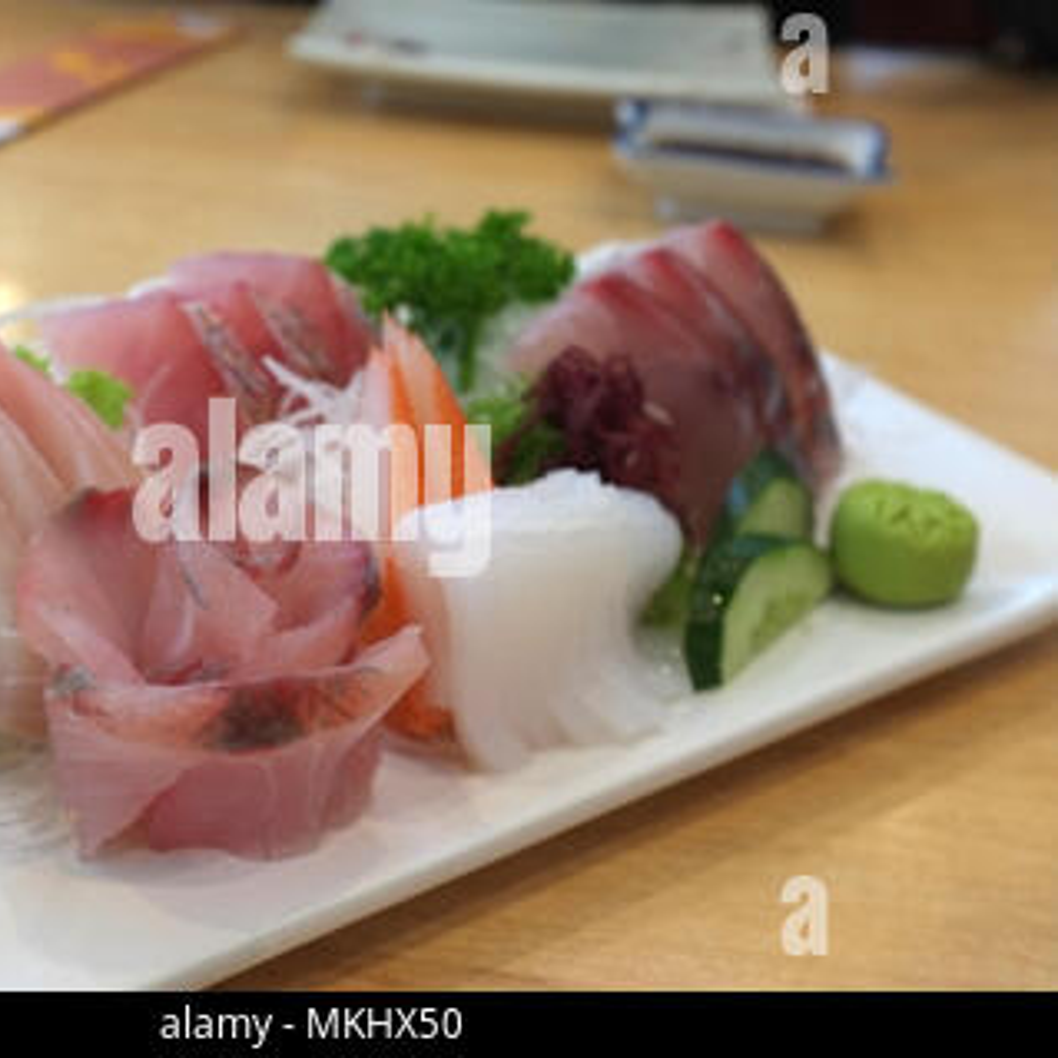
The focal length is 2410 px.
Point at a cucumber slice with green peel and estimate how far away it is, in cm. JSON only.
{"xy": [747, 601], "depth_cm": 44.0}
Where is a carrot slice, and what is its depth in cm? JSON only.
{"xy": [432, 482], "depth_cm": 42.2}
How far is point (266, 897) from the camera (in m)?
0.374
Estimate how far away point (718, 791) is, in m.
0.422
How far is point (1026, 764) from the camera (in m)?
0.436
